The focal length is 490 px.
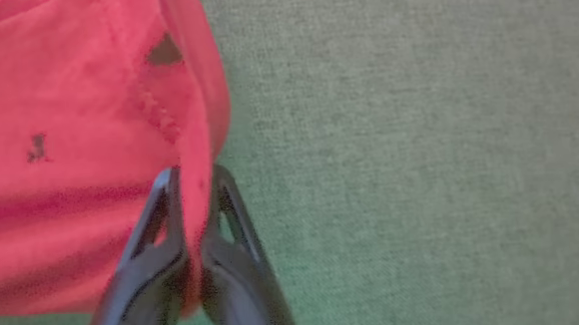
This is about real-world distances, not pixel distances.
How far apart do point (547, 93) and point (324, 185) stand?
72mm

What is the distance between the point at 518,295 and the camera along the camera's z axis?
0.141 metres

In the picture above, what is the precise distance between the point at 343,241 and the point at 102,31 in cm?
8.1

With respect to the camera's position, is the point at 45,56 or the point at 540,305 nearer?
the point at 45,56

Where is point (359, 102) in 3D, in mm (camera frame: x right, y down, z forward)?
(18, -17, 140)

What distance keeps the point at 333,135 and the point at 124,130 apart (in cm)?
5.5

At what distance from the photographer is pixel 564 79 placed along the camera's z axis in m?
0.159

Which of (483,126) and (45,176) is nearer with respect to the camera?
(45,176)

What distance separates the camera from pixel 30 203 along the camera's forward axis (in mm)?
104

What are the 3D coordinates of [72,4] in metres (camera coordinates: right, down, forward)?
(-0.055, -0.040, 0.116)

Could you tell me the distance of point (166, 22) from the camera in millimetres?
113

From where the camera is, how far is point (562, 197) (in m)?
0.151

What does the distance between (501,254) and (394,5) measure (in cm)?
7.4

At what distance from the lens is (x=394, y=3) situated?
150 mm

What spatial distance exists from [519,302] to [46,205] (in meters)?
0.121

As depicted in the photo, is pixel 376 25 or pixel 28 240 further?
pixel 376 25

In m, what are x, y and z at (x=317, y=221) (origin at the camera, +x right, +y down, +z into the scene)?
(0.007, 0.015, 0.131)

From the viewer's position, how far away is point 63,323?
0.113m

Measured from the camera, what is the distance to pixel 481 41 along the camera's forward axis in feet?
0.506

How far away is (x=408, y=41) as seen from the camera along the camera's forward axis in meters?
0.148

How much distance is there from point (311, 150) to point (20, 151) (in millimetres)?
73
